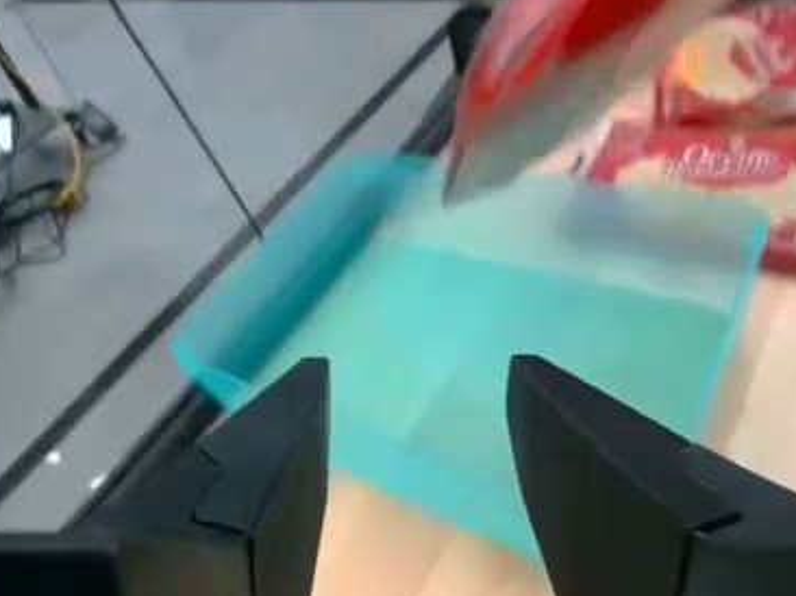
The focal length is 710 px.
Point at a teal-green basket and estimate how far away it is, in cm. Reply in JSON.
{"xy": [592, 277], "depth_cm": 41.2}
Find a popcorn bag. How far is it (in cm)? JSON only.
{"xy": [740, 77], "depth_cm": 49.1}
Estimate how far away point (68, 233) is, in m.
2.429
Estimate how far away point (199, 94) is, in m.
2.927
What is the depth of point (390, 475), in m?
0.357
